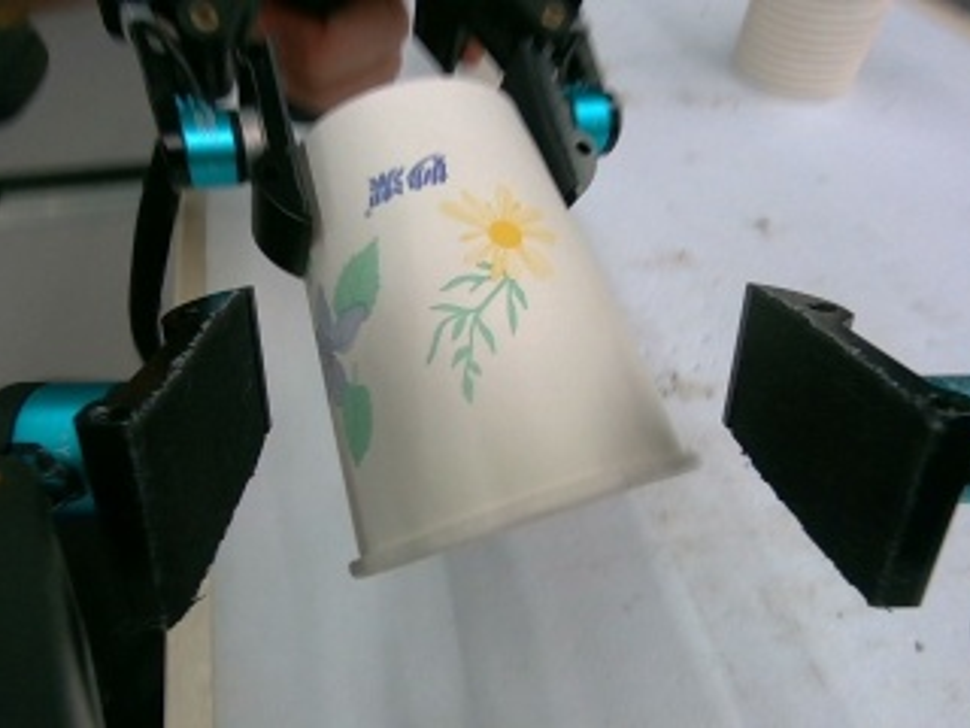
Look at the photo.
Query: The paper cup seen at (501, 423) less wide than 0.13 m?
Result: Yes
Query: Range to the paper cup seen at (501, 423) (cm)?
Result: 10.5
